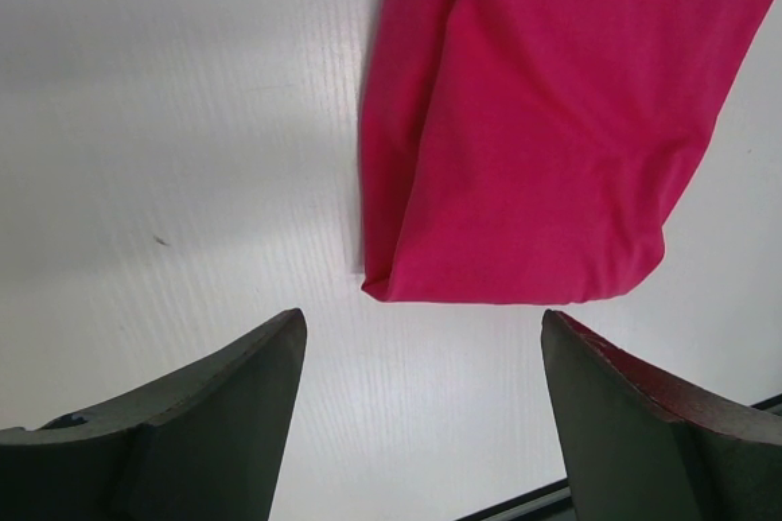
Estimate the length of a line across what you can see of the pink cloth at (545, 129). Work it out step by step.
True size ≈ 18.1 cm
Endpoints: (365, 102), (701, 154)
Apparent size = √((701 - 365)² + (154 - 102)²) = 340 px
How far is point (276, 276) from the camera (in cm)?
27.9
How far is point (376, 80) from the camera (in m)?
0.249
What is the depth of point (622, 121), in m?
0.264
